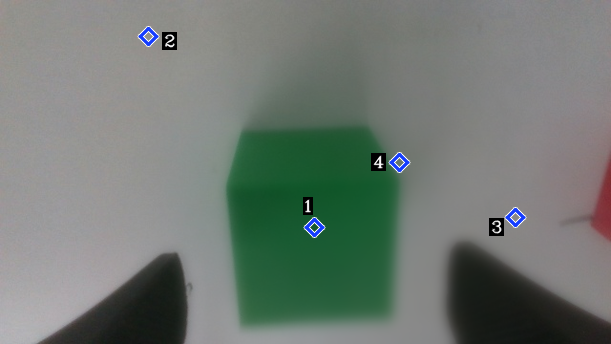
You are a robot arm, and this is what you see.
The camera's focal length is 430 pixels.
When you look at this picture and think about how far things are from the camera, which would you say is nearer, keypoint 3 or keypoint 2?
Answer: Keypoint 2 sits closer.
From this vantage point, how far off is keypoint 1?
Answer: I'd say 11.8 centimetres.
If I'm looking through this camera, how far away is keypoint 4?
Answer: Its depth is about 16.1 centimetres.
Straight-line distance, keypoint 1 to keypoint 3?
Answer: About 9.8 centimetres, straight-line.
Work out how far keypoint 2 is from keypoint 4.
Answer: Estimated: 9.6 centimetres.
